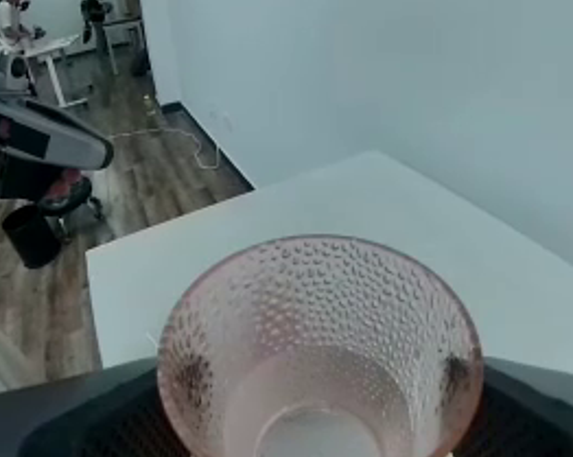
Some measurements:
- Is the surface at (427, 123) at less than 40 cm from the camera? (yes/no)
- no
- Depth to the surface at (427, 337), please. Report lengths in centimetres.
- 8.6 cm
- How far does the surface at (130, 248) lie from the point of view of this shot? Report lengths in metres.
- 0.496 m
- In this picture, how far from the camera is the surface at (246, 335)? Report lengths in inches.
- 4.0 in
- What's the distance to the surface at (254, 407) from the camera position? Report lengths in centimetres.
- 10.9 cm
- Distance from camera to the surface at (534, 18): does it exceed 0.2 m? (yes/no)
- yes
